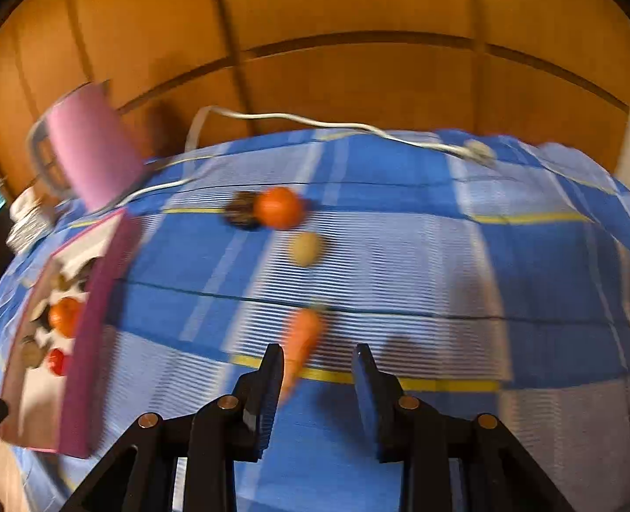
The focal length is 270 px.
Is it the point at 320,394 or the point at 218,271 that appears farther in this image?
the point at 218,271

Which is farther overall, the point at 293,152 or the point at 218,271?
the point at 293,152

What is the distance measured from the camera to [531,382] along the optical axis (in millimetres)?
110

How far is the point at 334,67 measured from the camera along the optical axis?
34.4 cm

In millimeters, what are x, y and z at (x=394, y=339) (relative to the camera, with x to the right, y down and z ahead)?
(49, 50, 152)

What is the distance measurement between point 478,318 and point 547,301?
0.068 meters

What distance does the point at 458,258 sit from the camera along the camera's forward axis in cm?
18.8

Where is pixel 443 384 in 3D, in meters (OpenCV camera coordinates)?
(0.072, 0.070, 0.126)

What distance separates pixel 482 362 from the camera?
129 mm

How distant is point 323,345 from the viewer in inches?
6.20

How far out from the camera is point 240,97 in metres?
0.404

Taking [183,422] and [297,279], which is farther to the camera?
[297,279]

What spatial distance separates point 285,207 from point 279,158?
0.525ft

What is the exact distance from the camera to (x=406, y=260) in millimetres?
196

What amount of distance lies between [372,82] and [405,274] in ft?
1.077

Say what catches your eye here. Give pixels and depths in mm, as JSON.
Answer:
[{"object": "carrot", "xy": [302, 346], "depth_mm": 143}, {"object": "plug", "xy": [477, 149], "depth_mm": 268}, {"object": "dark fruit", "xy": [240, 210], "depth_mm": 243}, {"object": "yellowish fruit", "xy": [306, 248], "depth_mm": 197}]

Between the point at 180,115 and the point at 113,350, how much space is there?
1.489 feet

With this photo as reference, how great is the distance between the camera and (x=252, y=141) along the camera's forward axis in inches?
16.30
